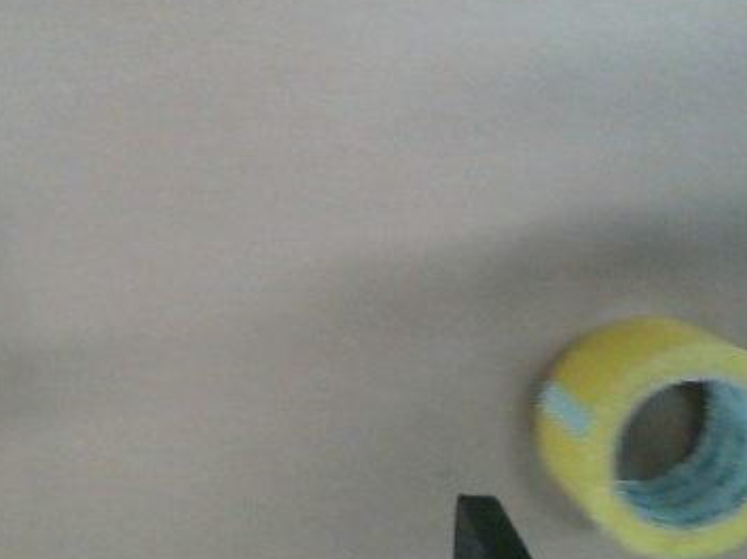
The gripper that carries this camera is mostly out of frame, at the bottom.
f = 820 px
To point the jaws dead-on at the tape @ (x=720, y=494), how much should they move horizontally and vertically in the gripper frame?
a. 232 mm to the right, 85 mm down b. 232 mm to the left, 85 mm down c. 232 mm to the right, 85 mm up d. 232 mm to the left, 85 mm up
a
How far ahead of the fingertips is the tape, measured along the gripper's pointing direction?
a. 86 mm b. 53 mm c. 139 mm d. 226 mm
d
